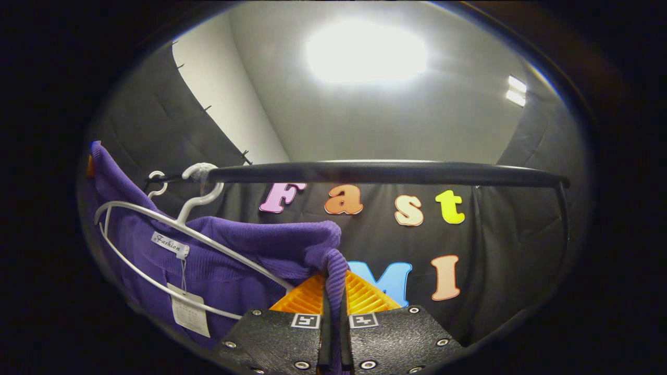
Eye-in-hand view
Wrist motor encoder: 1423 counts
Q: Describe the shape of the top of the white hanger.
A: The top of the hanger is a curved hook.
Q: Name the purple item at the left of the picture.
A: A knitted sweater
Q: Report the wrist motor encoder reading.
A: 1423 counts
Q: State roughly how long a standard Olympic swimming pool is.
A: A standard Olympic swimming pool is 50 metres long.
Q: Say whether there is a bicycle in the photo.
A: No, there isn't.
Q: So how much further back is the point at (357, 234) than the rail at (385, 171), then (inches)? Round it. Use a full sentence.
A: From the camera, the point at (357, 234) is more distant than the rail at (385, 171) by 29 inches.
